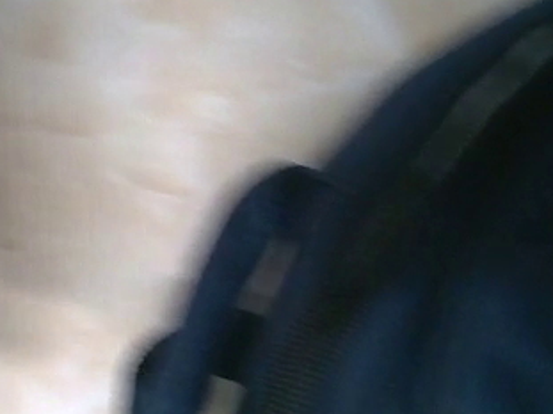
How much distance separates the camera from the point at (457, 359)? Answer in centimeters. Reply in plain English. The camera is 16.4 centimetres from the point at (457, 359).
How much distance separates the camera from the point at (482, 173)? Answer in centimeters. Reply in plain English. The camera is 17.1 centimetres from the point at (482, 173).
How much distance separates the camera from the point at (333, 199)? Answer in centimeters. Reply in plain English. The camera is 16.5 centimetres from the point at (333, 199).
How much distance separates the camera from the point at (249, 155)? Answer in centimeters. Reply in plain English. The camera is 22.7 centimetres from the point at (249, 155).
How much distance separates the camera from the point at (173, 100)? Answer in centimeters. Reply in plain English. The camera is 23.3 centimetres from the point at (173, 100).
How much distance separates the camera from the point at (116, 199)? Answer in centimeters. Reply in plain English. The camera is 23.4 centimetres from the point at (116, 199).
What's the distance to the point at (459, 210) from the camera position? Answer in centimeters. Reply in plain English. Around 16.9 centimetres.
